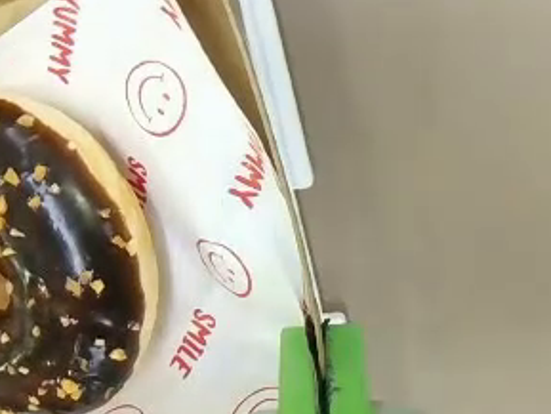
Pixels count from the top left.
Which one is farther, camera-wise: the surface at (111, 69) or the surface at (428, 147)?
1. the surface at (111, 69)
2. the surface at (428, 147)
2
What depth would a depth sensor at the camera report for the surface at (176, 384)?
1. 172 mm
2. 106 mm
1
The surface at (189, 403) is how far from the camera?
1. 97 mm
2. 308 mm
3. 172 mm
3
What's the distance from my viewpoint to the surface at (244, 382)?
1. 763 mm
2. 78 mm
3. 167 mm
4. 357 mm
3
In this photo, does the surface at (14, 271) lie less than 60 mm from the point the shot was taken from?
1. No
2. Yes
1
